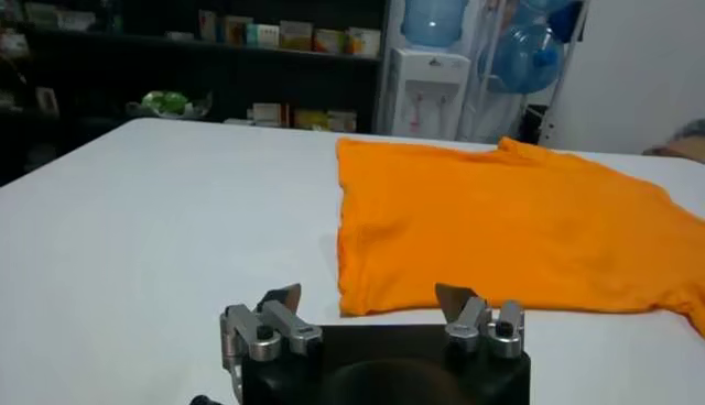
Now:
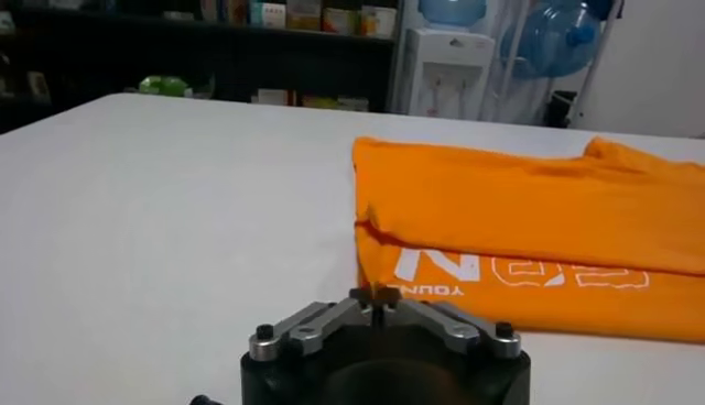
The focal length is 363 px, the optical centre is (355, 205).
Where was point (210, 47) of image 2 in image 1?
[209, 65]
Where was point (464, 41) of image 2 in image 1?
[442, 61]
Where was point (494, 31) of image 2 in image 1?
[471, 49]
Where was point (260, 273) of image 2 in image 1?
[268, 257]
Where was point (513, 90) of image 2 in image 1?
[490, 105]
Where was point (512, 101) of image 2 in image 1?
[489, 114]
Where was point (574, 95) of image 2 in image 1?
[545, 108]
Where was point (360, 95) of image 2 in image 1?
[349, 107]
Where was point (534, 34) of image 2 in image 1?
[506, 55]
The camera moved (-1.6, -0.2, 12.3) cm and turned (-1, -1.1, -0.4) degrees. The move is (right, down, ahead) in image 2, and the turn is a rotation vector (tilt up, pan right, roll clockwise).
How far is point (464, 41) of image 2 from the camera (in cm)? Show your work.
Same point in image 1: (442, 61)
Lens distortion: small
Corrected for the turn = (442, 61) rotated by (1, 1.1, 0.4) degrees = (451, 54)
Shift in x = 451 - 464 = -13 px
Pixels from centre = 451 - 355 = 96 px
Depth = (focal length × move right - pixels from centre × move ahead) / shift = (363 × (-1.6) - 96 × 12.3) / (-13) = (-580.8 - 1180.8) / (-13) = -1761.6 / (-13) = 135.5 cm
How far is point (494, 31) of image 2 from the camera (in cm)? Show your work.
Same point in image 1: (471, 49)
Lens distortion: small
Corrected for the turn = (471, 49) rotated by (1, 1.1, 0.4) degrees = (481, 41)
Shift in x = 481 - 494 = -13 px
Pixels from centre = 481 - 355 = 126 px
Depth = (focal length × move right - pixels from centre × move ahead) / shift = (363 × (-1.6) - 126 × 12.3) / (-13) = (-580.8 - 1549.8) / (-13) = -2130.6 / (-13) = 163.9 cm
